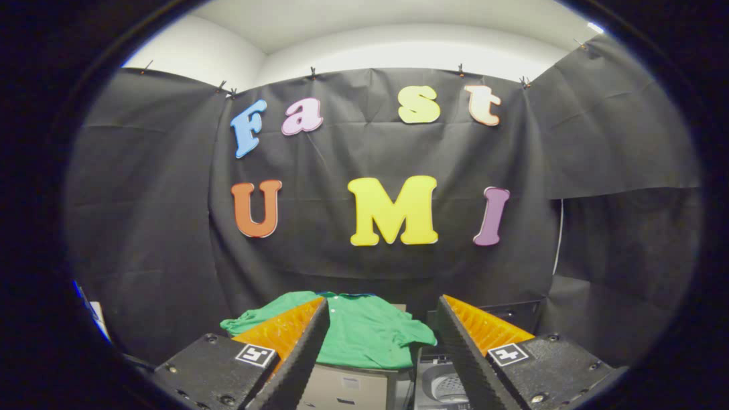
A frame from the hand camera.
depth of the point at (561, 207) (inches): 28
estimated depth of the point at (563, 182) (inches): 24
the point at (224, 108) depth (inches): 40
